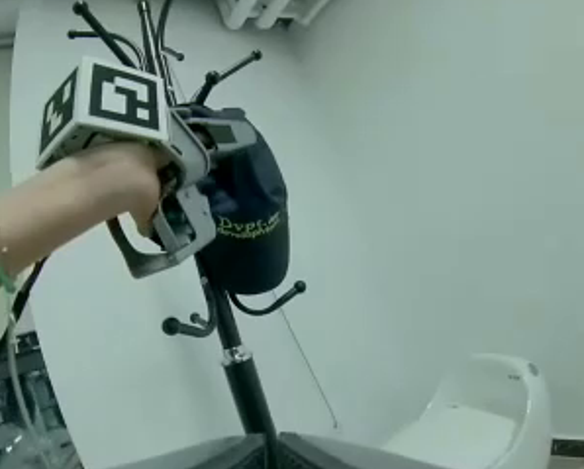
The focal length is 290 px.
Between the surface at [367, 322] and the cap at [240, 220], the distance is 1.261 metres.
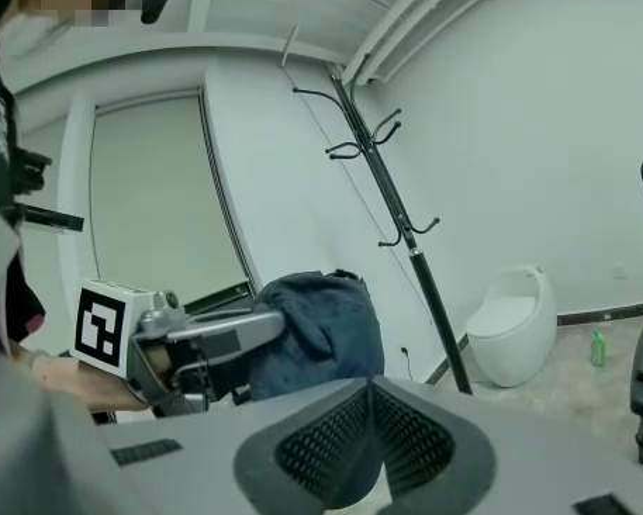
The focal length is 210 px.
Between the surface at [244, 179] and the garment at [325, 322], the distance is 1.127 metres.
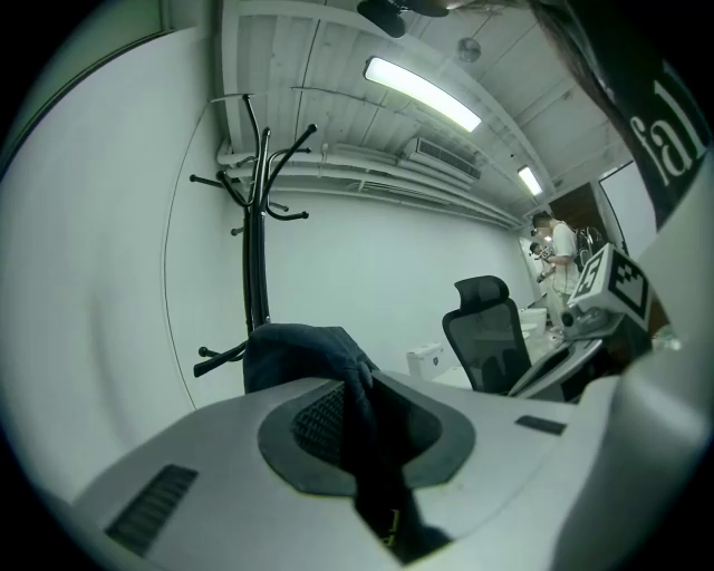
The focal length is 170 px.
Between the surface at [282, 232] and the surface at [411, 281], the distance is 1.578 metres.
